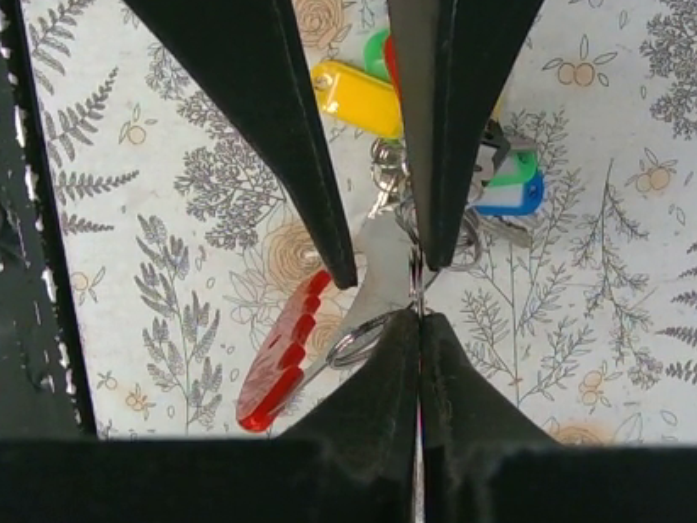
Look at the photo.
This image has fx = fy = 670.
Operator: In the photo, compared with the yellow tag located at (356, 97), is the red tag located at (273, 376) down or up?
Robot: down
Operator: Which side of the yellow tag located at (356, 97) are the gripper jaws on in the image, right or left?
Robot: right
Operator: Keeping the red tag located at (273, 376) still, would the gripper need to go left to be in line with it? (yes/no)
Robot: yes
